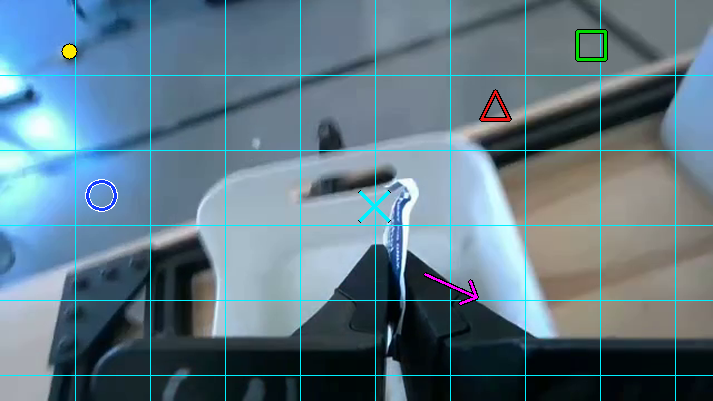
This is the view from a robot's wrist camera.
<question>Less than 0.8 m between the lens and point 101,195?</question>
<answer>No</answer>
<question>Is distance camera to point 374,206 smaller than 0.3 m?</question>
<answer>Yes</answer>
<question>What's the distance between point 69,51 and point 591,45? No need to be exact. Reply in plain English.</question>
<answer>About 3.1 m.</answer>
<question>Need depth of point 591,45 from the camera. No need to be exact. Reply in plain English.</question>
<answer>I'd say 1.6 m.</answer>
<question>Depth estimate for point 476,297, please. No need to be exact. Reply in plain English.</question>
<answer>The camera is 0.2 m from point 476,297.</answer>
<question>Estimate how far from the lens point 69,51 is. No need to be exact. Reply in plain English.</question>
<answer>It's roughly 2.4 m from the lens.</answer>
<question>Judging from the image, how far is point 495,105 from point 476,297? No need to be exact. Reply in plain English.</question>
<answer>Best guess: 1.5 m.</answer>
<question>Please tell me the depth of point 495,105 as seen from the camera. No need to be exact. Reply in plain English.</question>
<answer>About 1.5 m.</answer>
